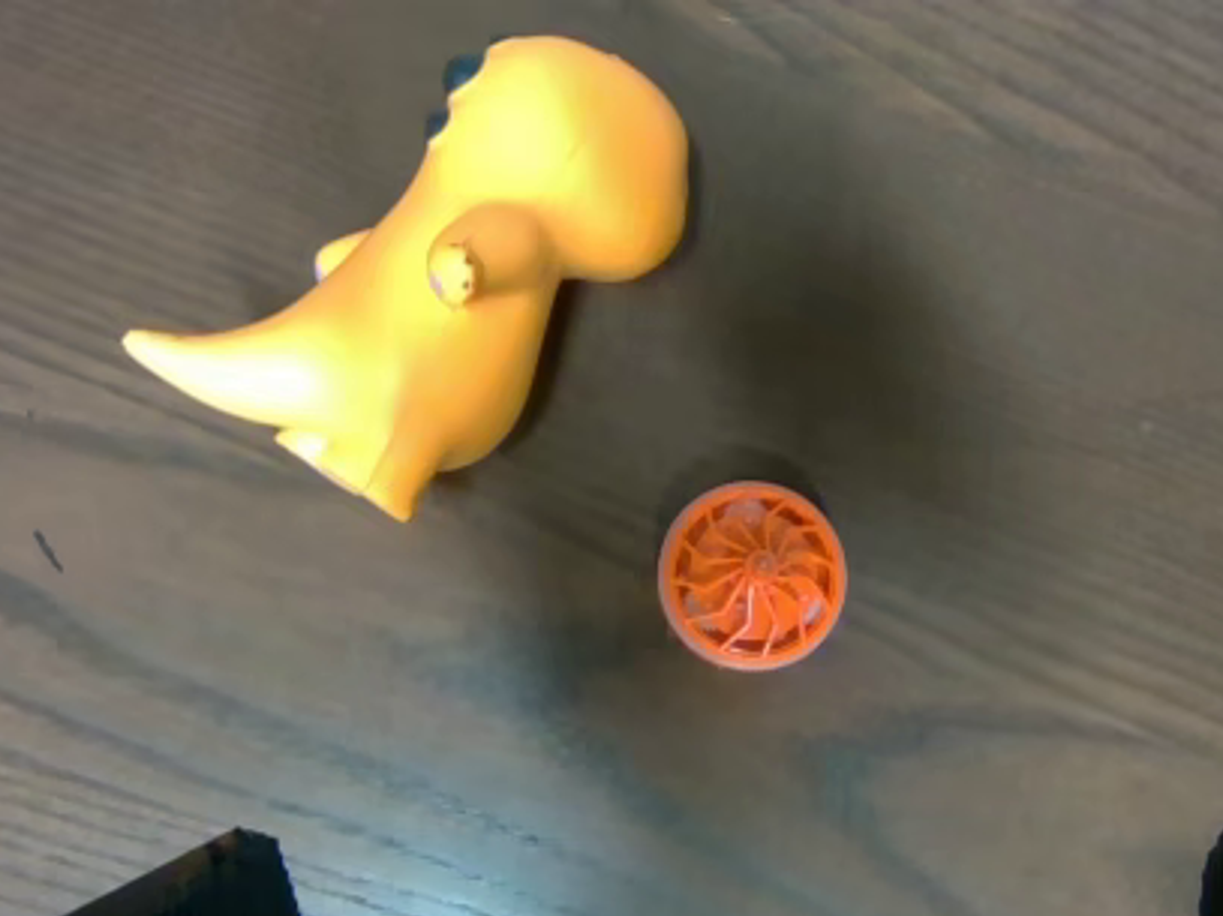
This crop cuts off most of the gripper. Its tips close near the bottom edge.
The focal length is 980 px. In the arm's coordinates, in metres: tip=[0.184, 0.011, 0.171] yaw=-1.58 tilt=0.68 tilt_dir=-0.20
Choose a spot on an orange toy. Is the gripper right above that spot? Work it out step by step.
Orange toy: pixel (386, 370)
Where the gripper would land: (636, 793)
Gap right in the image: about -0.064 m
Gap up in the image: about 0.098 m
Image right, in the arm's axes = (cos(yaw), sin(yaw)) = (cos(-1.58), sin(-1.58)) = (-0.009, -1.000)
Image up, in the arm's axes = (-sin(yaw), cos(yaw)) = (1.000, -0.009)
Move = gap right * image right + gap up * image up = -0.064 * (-0.009, -1.000) + 0.098 * (1.000, -0.009) = (0.099, 0.063) m
Target = tip + move = (0.184, 0.011) + (0.099, 0.063) = (0.283, 0.074) m
Length of the move = sqrt(0.099^2 + 0.063^2) = 0.117 m
Lined up (within 0.02 m)? 0.117 >= 0.02, so no
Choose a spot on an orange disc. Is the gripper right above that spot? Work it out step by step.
Orange disc: pixel (752, 575)
Where the gripper would land: (636, 793)
Gap right in the image: about 0.027 m
Gap up in the image: about 0.058 m
Image right, in the arm's axes = (cos(yaw), sin(yaw)) = (cos(-1.58), sin(-1.58)) = (-0.009, -1.000)
Image up, in the arm's axes = (-sin(yaw), cos(yaw)) = (1.000, -0.009)
Move = gap right * image right + gap up * image up = 0.027 * (-0.009, -1.000) + 0.058 * (1.000, -0.009) = (0.058, -0.028) m
Target = tip + move = (0.184, 0.011) + (0.058, -0.028) = (0.242, -0.017) m
Length of the move = sqrt(0.058^2 + (-0.028)^2) = 0.064 m
Lined up (within 0.02 m)? 0.064 >= 0.02, so no
